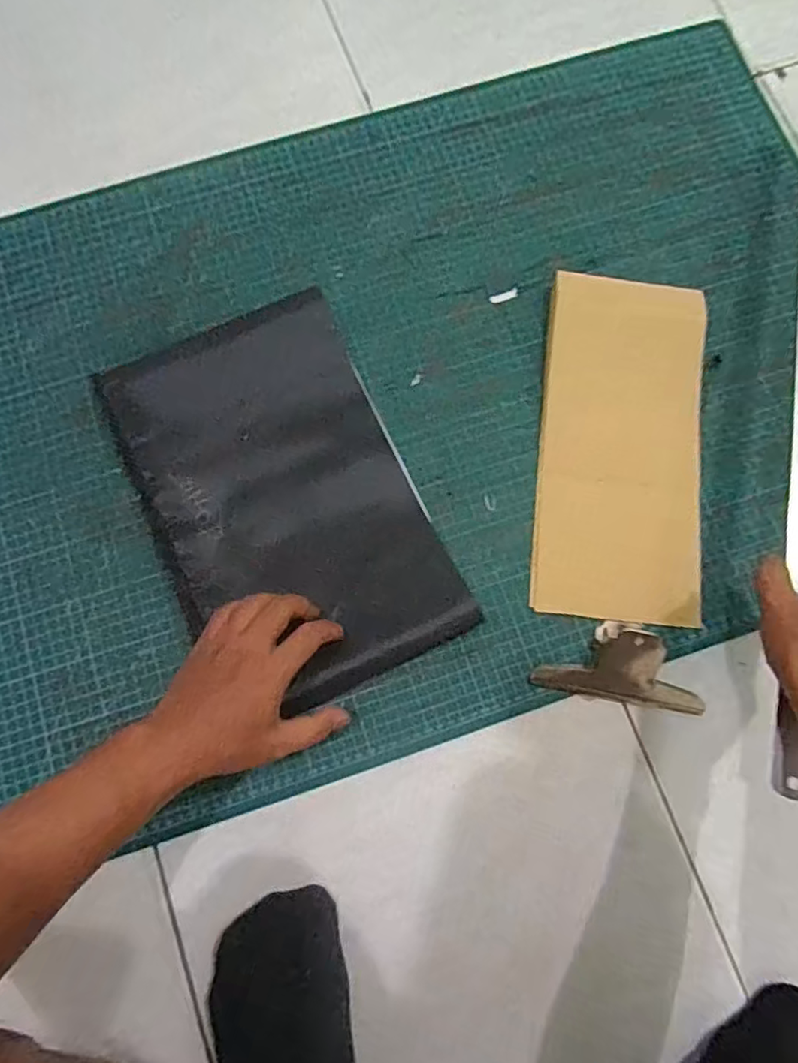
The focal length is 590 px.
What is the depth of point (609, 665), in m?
0.47
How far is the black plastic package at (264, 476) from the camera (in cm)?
51.9
